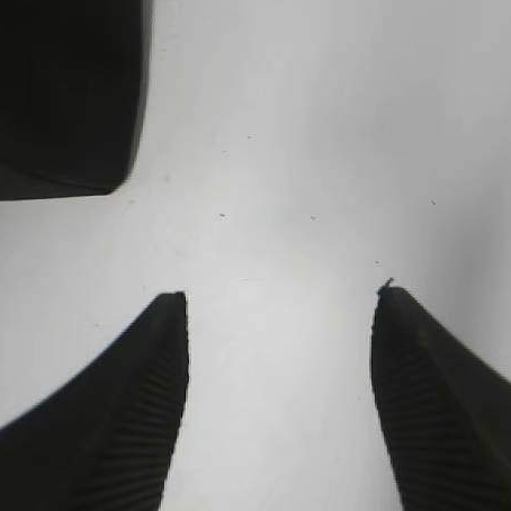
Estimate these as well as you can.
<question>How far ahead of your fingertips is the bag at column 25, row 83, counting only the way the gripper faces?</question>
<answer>141 millimetres.</answer>
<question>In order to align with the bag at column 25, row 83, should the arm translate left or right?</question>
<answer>Left.</answer>
